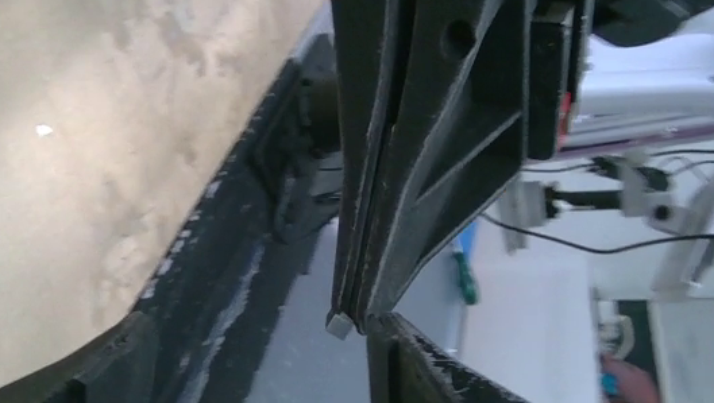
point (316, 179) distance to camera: 489 mm.
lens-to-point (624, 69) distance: 416 mm.
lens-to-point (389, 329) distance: 129 mm.
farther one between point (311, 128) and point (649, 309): Point (649, 309).
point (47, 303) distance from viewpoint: 243 mm.
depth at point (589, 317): 2825 mm.
